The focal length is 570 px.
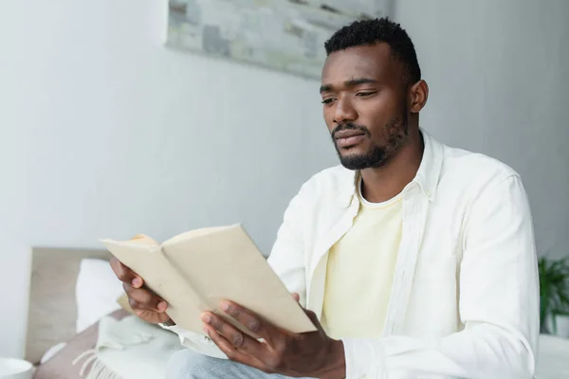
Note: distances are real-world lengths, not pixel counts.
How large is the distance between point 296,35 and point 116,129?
0.80 metres

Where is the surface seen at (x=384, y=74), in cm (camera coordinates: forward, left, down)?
(118, -21, -24)

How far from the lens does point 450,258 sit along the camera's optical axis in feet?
3.56

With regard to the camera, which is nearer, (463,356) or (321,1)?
(463,356)

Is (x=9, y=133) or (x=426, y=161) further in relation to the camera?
(x=9, y=133)

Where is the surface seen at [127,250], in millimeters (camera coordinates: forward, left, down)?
(778, 214, 83)

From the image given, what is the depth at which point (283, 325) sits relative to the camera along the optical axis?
765 mm

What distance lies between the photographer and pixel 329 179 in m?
1.37

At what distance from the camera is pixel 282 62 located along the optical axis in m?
2.17

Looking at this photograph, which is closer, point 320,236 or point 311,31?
point 320,236

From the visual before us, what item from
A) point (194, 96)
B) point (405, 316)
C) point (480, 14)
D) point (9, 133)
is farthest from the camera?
point (480, 14)

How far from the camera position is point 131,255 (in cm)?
79

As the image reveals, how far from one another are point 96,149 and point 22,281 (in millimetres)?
453

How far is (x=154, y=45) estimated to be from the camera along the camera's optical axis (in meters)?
1.90

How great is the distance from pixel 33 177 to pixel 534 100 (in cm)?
294

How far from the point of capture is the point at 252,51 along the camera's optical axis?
2.07 meters

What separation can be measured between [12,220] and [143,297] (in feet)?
3.16

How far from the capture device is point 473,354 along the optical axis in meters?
0.88

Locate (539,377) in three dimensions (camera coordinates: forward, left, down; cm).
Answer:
(146, -65, 48)

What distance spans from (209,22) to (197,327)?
1.35m

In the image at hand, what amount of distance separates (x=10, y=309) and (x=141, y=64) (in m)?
0.86

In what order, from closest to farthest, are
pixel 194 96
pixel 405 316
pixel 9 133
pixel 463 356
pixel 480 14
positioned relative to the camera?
pixel 463 356, pixel 405 316, pixel 9 133, pixel 194 96, pixel 480 14

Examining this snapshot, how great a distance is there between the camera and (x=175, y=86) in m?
1.94
